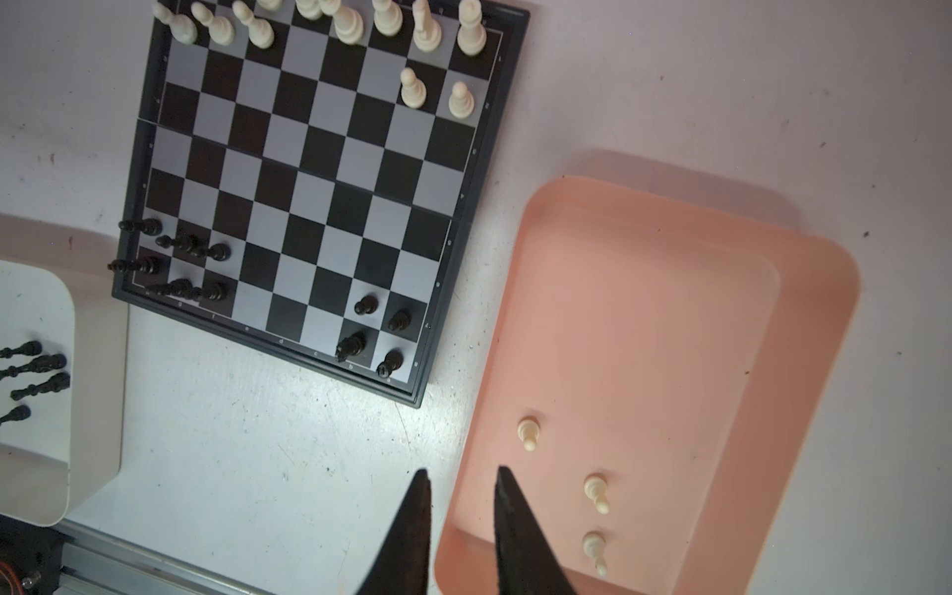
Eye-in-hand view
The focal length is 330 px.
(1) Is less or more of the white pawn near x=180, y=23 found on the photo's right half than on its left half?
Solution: Less
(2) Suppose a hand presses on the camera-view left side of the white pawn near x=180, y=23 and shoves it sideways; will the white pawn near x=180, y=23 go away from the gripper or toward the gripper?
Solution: Toward the gripper
